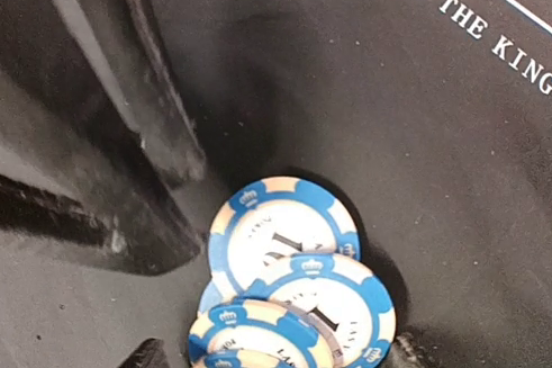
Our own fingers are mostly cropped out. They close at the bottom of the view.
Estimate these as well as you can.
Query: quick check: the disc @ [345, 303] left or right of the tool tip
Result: Right.
